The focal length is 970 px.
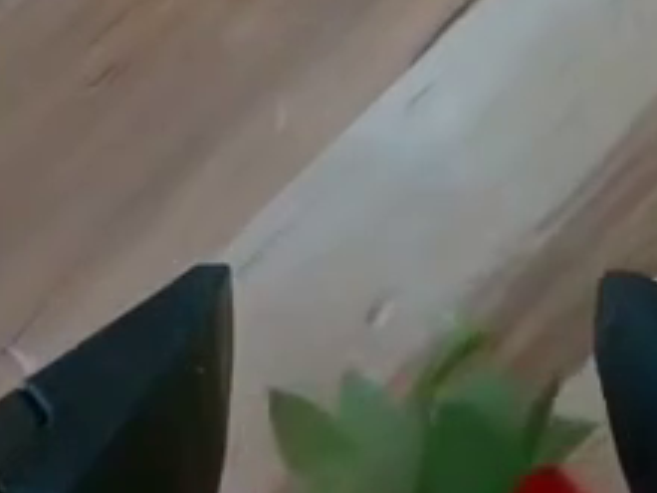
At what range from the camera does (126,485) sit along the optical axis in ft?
0.23

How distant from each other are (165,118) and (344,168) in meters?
0.02

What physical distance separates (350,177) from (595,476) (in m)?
0.05

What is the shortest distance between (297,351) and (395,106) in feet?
0.12

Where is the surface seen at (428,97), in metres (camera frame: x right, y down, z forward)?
(0.014, -0.020, 0.130)

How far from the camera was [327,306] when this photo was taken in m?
0.12

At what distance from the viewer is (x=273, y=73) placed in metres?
0.13

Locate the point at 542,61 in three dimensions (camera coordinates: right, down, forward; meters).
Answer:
(0.030, -0.026, 0.134)

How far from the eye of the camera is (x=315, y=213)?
12.6 centimetres

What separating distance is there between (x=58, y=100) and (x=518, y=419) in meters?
0.07

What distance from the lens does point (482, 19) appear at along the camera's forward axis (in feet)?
0.44

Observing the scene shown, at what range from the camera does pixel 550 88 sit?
0.13 meters

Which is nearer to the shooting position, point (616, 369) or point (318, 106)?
point (616, 369)

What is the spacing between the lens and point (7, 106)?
0.12m

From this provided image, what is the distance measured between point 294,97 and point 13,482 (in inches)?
2.96

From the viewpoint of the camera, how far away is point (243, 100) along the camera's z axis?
12.6 centimetres

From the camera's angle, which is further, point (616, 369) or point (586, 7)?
point (586, 7)

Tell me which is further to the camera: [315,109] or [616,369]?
[315,109]

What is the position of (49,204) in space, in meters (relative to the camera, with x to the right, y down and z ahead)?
(-0.035, -0.005, 0.120)

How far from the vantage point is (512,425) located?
0.12 meters

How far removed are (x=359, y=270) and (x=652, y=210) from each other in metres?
0.04
